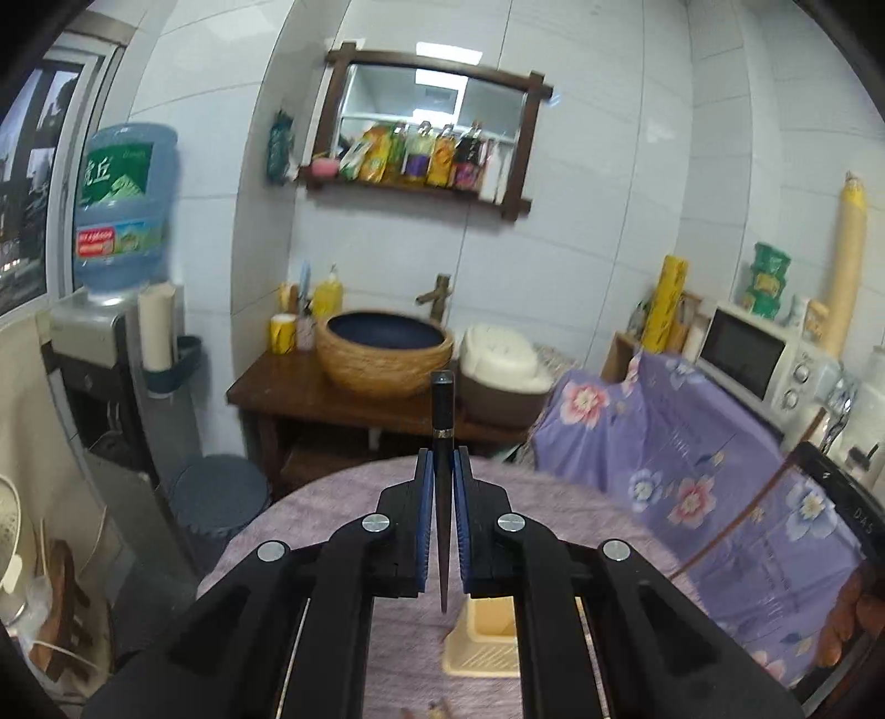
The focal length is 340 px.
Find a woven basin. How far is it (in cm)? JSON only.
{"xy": [388, 354], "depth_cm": 77.1}
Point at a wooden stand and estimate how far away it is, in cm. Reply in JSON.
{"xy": [310, 399], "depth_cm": 79.6}
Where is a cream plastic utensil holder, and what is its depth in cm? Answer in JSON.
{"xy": [487, 642], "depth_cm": 22.1}
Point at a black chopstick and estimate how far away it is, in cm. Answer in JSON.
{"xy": [443, 410], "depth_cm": 11.9}
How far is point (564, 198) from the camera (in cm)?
103.9
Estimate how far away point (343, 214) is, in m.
1.014
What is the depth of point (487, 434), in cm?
82.2
